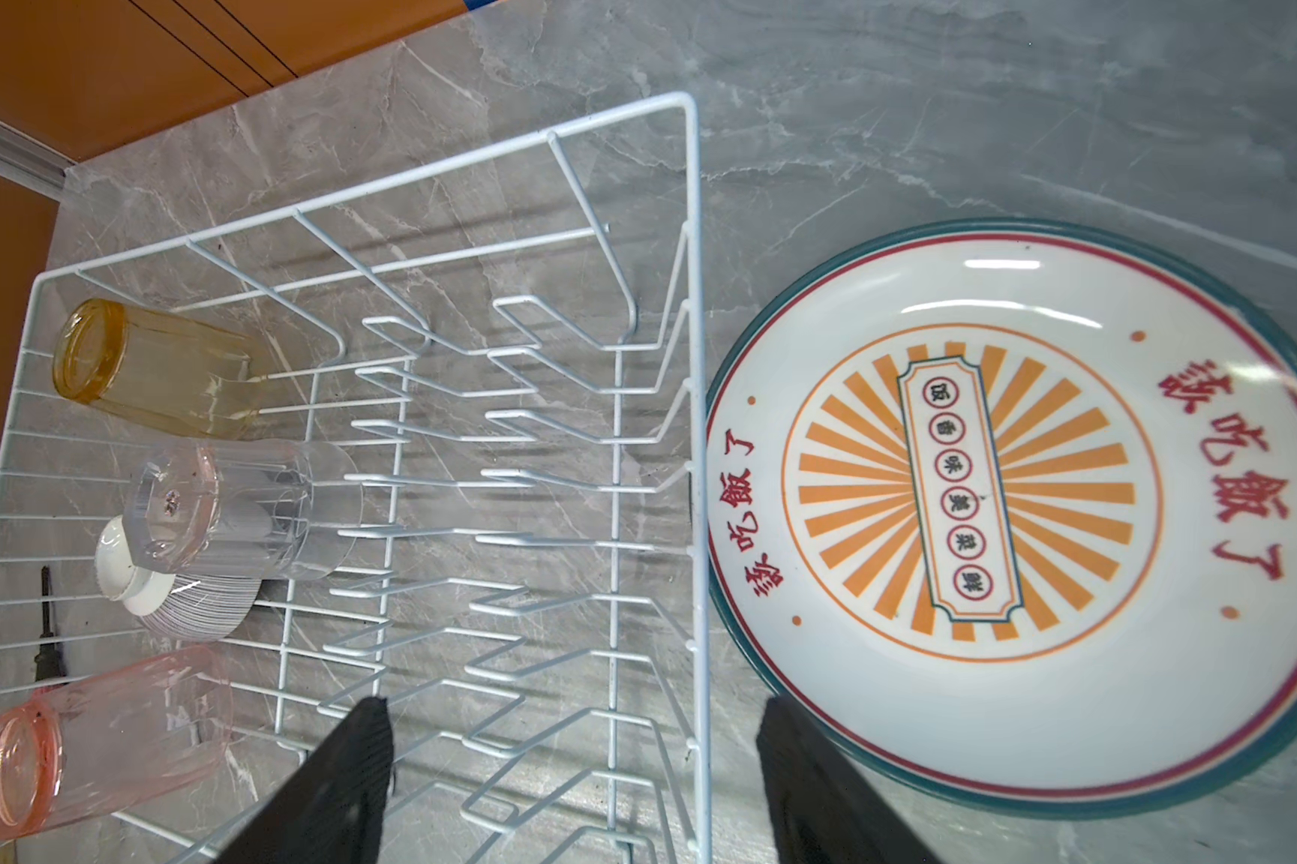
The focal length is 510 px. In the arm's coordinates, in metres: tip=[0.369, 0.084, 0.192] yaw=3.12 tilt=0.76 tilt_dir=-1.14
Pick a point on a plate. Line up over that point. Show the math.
Plate: pixel (1013, 456)
Going straight down, the gripper lands at: (712, 609)
Error right in the image ≈ 0.122 m
Error up in the image ≈ 0.062 m
Image right, in the arm's axes = (cos(yaw), sin(yaw)) = (cos(3.12), sin(3.12)) = (-1.000, 0.022)
Image up, in the arm's axes = (-sin(yaw), cos(yaw)) = (-0.022, -1.000)
Move = error right × image right + error up × image up = 0.122 × (-1.000, 0.022) + 0.062 × (-0.022, -1.000) = (-0.123, -0.059) m
Goal = tip + move = (0.369, 0.084) + (-0.123, -0.059) = (0.246, 0.025) m
Distance to move = √((-0.123)² + (-0.059)²) = 0.136 m
Lined up before the move (within 0.02 m)? 0.136 ≥ 0.02, so no
